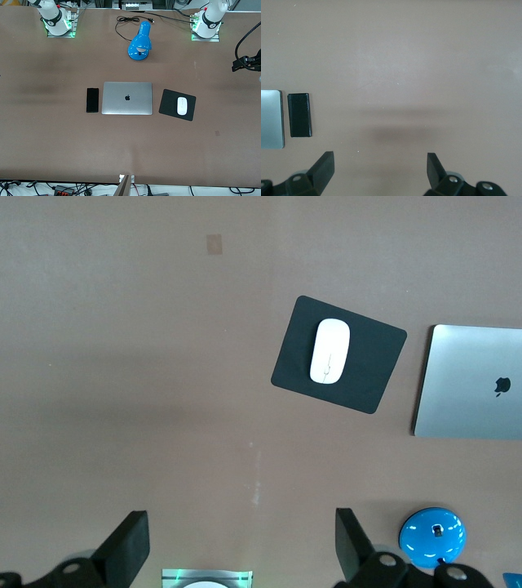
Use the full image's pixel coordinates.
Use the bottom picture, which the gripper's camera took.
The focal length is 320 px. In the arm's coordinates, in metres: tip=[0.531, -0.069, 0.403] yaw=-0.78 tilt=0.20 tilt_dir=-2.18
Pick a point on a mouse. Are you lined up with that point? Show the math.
Mouse: at (329, 350)
Where the gripper would land: (248, 364)
Gap right in the image ≈ 0.138 m
Gap up in the image ≈ 0.024 m
Image right, in the arm's axes = (cos(yaw), sin(yaw)) = (cos(-0.78), sin(-0.78)) = (0.711, -0.703)
Image up, in the arm's axes = (-sin(yaw), cos(yaw)) = (0.703, 0.711)
Move = gap right × image right + gap up × image up = 0.138 × (0.711, -0.703) + 0.024 × (0.703, 0.711) = (0.115, -0.080) m
New position = tip + move = (0.531, -0.069) + (0.115, -0.080) = (0.646, -0.149) m
Distance to move = √(0.115² + (-0.080)²) = 0.140 m
Lined up (within 0.02 m)? 0.140 ≥ 0.02, so no
